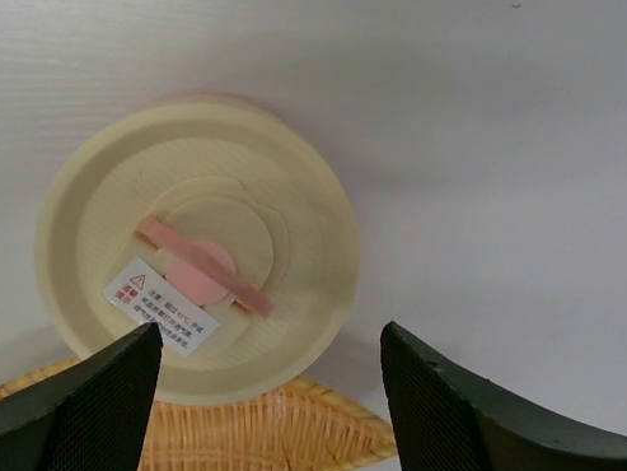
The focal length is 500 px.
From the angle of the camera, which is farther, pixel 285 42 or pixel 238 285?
pixel 285 42

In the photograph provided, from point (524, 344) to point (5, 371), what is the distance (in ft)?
0.963

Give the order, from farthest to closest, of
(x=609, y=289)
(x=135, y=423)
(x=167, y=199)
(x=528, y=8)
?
(x=609, y=289), (x=528, y=8), (x=167, y=199), (x=135, y=423)

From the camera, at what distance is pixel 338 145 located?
23.7cm

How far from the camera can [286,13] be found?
21.3 cm

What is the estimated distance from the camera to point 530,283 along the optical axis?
0.923 ft

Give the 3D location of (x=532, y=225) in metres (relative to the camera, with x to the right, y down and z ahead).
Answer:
(0.114, -0.005, 0.268)

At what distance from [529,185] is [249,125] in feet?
0.529

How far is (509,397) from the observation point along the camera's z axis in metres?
0.095

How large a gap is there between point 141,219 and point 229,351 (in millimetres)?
62

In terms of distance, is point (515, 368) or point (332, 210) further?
point (515, 368)

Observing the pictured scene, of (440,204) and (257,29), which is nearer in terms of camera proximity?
(257,29)

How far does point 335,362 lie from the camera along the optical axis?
0.282 metres

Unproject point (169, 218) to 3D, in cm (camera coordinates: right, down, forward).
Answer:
(-4.9, -0.6, 16.8)

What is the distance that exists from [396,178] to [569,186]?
0.300 ft

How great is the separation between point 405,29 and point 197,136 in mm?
112

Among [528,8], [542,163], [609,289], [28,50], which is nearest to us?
[28,50]

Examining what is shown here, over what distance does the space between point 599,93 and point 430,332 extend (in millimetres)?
144

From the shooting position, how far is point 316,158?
6.76 inches

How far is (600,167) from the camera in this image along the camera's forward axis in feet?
0.859

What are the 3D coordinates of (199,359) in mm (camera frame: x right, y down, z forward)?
(-44, 48, 188)

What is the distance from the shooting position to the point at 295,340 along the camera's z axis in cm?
19.2

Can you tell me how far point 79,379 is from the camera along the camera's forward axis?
0.095m
